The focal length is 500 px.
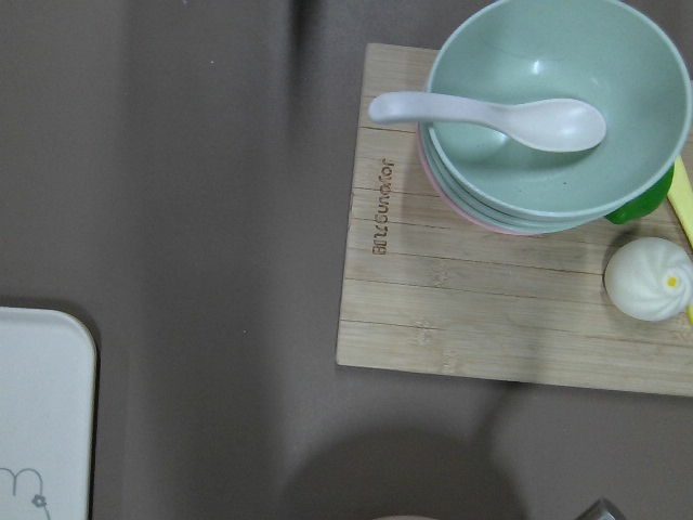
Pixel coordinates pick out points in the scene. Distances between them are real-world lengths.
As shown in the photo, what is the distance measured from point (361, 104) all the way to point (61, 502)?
0.372m

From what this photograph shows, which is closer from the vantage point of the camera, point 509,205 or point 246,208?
point 509,205

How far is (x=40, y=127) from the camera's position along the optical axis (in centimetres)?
37.5

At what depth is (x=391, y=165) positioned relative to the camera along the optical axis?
0.369 meters

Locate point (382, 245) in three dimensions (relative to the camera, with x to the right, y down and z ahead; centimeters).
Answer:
(2.6, -1.0, 36.9)

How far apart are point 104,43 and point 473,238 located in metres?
0.314

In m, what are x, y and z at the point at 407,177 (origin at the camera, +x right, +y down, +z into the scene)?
(0.044, -0.060, 0.370)

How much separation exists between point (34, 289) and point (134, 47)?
0.198 metres

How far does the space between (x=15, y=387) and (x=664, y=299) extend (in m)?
0.472

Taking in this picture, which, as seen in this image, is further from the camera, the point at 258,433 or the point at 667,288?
the point at 258,433

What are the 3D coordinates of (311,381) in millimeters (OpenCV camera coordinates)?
(-28, 94, 381)

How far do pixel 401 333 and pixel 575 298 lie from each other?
0.439 ft

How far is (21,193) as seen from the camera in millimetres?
375

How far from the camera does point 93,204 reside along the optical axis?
1.235 ft

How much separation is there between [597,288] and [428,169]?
0.566 ft

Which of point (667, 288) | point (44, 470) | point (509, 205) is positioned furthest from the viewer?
point (44, 470)

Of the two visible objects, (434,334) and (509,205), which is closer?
(509,205)

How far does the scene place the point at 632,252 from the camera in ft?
1.159

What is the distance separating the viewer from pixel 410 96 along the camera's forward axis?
266mm

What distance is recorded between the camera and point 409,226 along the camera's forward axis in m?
0.370

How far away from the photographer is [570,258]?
375 millimetres

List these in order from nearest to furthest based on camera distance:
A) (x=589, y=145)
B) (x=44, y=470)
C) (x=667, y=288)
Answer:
(x=589, y=145) → (x=667, y=288) → (x=44, y=470)

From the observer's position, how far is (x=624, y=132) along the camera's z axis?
0.293m
